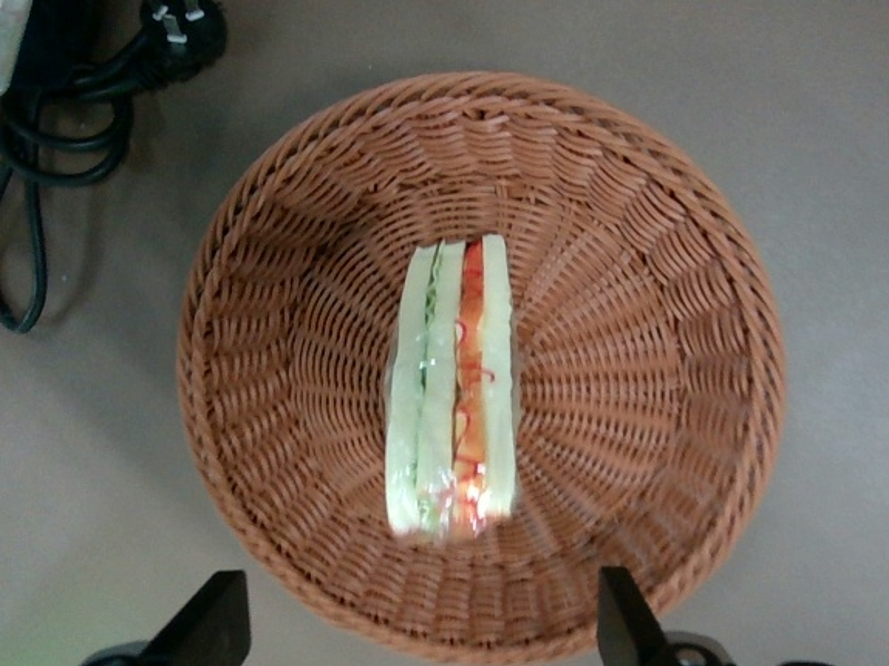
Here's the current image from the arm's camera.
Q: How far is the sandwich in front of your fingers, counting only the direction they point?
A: approx. 3.4 inches
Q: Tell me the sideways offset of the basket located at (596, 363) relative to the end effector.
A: 2.5 inches right
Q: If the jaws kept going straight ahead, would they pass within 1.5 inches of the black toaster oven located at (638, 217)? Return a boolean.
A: not in the image
